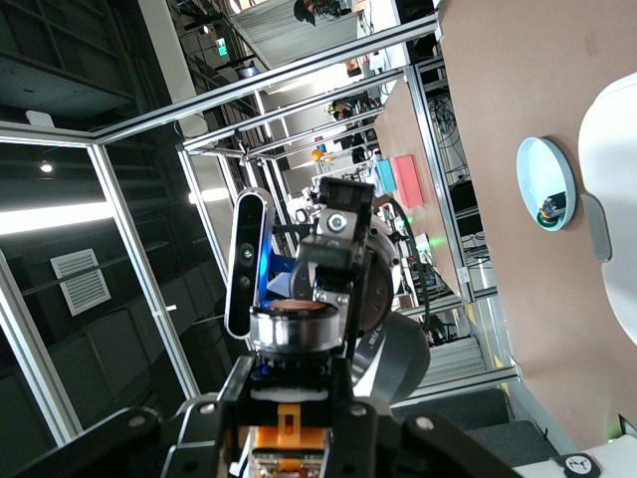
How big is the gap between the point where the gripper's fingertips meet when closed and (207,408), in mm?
53

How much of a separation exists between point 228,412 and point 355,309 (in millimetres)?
144

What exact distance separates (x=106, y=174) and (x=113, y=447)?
138.0 cm

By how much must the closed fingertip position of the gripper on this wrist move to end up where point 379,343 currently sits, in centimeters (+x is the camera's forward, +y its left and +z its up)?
(18.3, -6.3, -3.2)

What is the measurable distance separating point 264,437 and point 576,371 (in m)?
0.952

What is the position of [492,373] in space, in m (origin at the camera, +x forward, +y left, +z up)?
(1.344, -0.601, -0.468)

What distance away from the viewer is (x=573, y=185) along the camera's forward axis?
62.8 centimetres

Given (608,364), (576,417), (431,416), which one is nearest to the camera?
(431,416)

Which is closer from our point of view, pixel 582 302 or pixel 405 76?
pixel 582 302

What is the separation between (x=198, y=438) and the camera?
0.337 feet

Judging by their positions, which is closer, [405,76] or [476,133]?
[476,133]

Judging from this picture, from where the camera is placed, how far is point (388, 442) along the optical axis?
10.9cm

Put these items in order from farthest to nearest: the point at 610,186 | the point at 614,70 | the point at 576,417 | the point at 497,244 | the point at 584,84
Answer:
the point at 497,244, the point at 576,417, the point at 584,84, the point at 614,70, the point at 610,186

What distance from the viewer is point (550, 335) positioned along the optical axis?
0.942 meters

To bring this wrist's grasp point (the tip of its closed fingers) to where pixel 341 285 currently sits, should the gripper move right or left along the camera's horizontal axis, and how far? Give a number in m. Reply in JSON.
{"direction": "right", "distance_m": 0.024}

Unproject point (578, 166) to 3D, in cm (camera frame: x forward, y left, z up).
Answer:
(62.2, -42.0, 12.0)

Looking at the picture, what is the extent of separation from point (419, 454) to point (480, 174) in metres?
1.162

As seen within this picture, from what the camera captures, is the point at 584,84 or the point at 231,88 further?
the point at 231,88

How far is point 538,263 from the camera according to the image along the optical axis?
0.897 m

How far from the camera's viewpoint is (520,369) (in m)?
1.287

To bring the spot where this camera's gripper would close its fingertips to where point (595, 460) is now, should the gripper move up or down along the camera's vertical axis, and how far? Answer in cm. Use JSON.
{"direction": "down", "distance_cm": 31.8}

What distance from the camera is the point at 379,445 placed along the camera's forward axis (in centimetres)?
10.6

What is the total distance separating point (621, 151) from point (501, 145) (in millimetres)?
697

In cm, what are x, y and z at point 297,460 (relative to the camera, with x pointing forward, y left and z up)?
(13.4, 0.8, -7.7)

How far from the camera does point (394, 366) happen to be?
34.2 centimetres

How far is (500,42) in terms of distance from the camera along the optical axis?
779 mm

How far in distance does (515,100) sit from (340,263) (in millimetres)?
732
